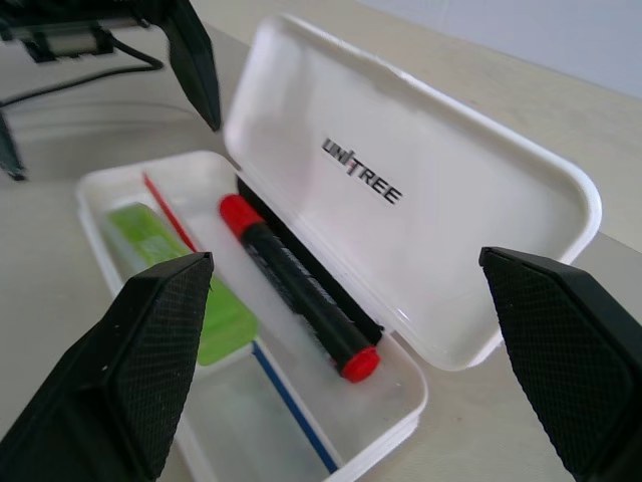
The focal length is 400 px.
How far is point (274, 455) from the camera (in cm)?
14.1
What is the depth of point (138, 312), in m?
0.066
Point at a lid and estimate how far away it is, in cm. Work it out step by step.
Location: (421, 192)
Endpoints: (343, 285), (446, 95)
Size in pixels = √((446 − 343)² + (285 − 95)²) = 216 px
True size ≈ 9.4 cm
Depth = focal length × true size ÷ size in pixels = 400 × 9.4 ÷ 216 = 17.4 cm
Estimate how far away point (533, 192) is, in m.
0.136
